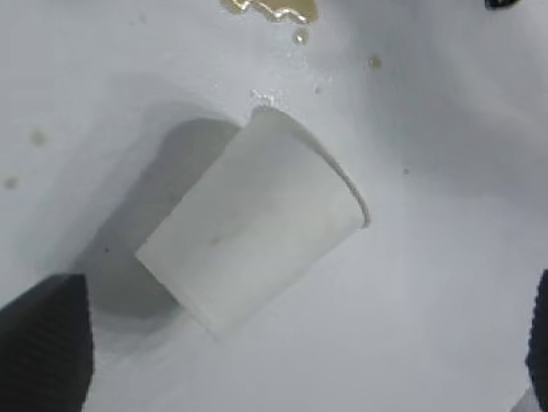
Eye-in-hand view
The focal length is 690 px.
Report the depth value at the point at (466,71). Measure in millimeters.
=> 386
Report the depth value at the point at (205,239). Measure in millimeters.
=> 247
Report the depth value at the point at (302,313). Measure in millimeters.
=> 339
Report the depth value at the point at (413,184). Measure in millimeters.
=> 370
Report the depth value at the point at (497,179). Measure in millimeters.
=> 406
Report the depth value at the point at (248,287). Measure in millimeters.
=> 255
